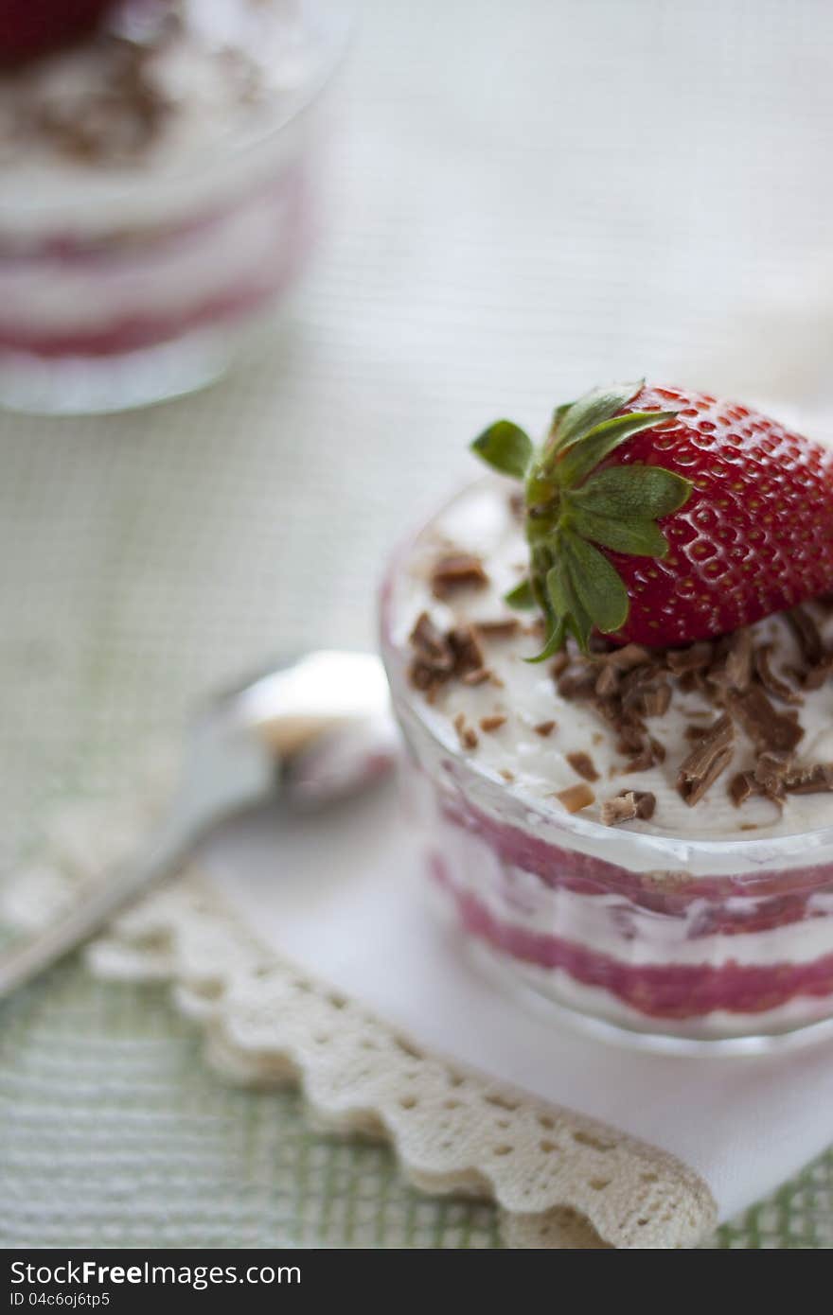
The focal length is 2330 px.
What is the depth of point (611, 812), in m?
0.296
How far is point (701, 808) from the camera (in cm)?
29.9
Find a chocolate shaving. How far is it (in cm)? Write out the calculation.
Pixel: (705, 762)
Edge pixels: (683, 799), (731, 718)
Apparent span = sqrt((731 - 683)^2 + (799 - 718)^2) = 94 px
Real span ≈ 1.2 cm
Distance = focal length * real span / apparent span = 2330 * 1.2 / 94 = 29.7 cm
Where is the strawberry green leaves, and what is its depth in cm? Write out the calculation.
Pixel: (584, 509)
Edge pixels: (579, 646), (595, 391)
Apparent span = sqrt((595 - 579)^2 + (646 - 391)^2) = 256 px
Real span ≈ 3.3 cm
Distance = focal length * real span / apparent span = 2330 * 3.3 / 256 = 30.0 cm
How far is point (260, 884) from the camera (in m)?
0.357
